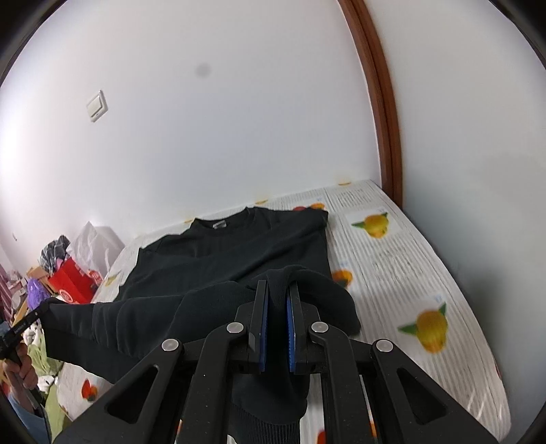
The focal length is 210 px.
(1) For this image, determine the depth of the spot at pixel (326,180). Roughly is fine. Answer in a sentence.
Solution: From the lens, the spot at pixel (326,180) is about 23 in away.
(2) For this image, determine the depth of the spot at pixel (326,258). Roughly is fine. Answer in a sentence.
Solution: From the lens, the spot at pixel (326,258) is about 14 in away.
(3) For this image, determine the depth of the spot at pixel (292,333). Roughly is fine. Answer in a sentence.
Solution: From the lens, the spot at pixel (292,333) is about 3 in away.
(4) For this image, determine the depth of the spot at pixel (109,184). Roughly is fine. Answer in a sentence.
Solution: From the lens, the spot at pixel (109,184) is about 21 in away.
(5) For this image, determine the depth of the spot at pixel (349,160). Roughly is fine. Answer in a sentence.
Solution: From the lens, the spot at pixel (349,160) is about 22 in away.
